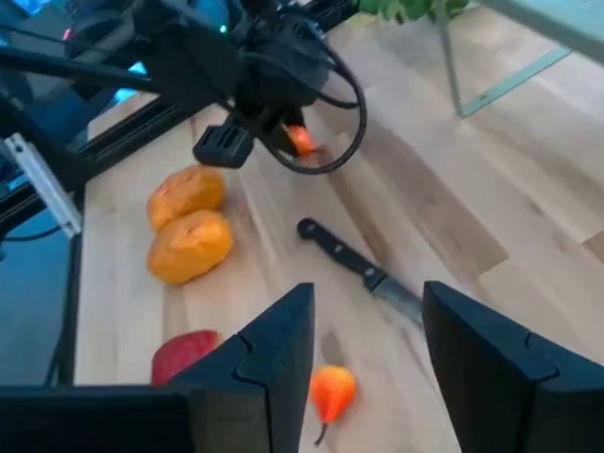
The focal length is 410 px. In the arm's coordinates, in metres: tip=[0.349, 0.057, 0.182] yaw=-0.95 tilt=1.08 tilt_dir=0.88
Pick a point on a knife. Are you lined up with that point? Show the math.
Knife: pixel (383, 285)
Spot straight below the gripper: (487, 434)
Offset right in the image ~ -0.055 m
Offset up in the image ~ 0.111 m
Image right, in the arm's axes = (cos(yaw), sin(yaw)) = (cos(-0.95), sin(-0.95)) = (0.582, -0.813)
Image up, in the arm's axes = (-sin(yaw), cos(yaw)) = (0.813, 0.582)
Move = offset right * image right + offset up * image up = -0.055 * (0.582, -0.813) + 0.111 * (0.813, 0.582) = (0.058, 0.109) m
Goal = tip + move = (0.349, 0.057) + (0.058, 0.109) = (0.407, 0.166) m
Length of the move = sqrt(0.058**2 + 0.109**2) = 0.123 m
Lined up (within 0.02 m)? 0.123 >= 0.02, so no
